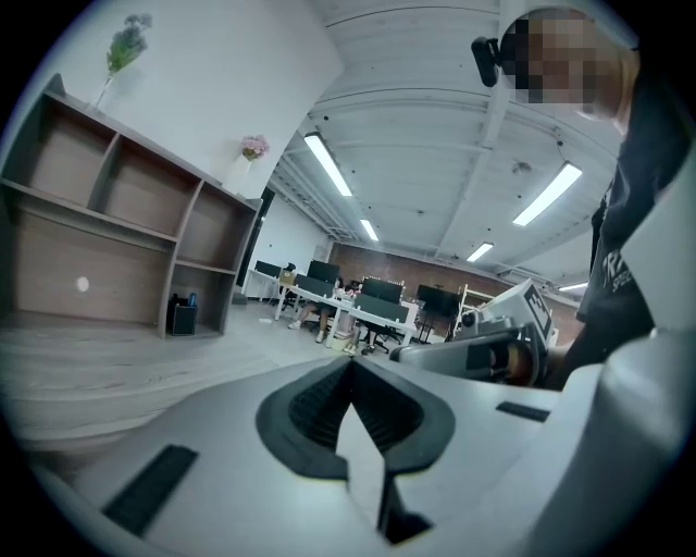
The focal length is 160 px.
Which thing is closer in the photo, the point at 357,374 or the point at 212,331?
the point at 357,374

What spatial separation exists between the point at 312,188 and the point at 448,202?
2.508 meters

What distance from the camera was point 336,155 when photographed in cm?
205.7

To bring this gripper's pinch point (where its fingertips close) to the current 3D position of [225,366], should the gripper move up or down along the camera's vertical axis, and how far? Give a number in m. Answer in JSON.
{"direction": "down", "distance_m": 0.214}

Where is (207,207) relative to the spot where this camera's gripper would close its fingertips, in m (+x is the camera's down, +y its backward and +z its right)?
(-0.330, -0.372, -0.547)

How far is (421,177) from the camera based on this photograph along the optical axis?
204.4 centimetres

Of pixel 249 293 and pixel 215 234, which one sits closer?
pixel 215 234

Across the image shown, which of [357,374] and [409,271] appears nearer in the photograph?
[357,374]

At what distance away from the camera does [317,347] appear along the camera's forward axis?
2.373m

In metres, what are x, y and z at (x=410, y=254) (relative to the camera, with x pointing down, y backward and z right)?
(-0.723, -4.419, 1.736)

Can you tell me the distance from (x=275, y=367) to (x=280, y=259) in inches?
149.92

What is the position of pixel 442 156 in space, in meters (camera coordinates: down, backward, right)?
(-1.493, -1.546, 1.125)

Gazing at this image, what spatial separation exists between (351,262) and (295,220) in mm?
2011

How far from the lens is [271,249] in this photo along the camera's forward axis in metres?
3.660

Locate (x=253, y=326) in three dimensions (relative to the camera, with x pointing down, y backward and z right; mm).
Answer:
(720, -2250, -1441)

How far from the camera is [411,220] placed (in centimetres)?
324.3

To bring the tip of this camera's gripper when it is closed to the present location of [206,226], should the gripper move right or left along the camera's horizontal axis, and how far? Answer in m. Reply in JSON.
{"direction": "left", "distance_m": 0.559}

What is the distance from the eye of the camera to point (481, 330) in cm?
14.6

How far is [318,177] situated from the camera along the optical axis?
2.716 m

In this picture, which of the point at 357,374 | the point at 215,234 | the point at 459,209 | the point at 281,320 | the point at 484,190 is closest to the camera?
the point at 357,374

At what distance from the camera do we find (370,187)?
2.651m

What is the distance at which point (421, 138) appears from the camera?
1369 millimetres

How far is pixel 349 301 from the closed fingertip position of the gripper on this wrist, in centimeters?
249.4

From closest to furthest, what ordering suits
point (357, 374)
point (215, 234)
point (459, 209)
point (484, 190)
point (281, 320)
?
1. point (357, 374)
2. point (215, 234)
3. point (484, 190)
4. point (459, 209)
5. point (281, 320)

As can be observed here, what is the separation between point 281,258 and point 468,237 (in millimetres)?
4384

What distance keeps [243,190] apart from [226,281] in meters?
0.408

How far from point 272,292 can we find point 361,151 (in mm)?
3493
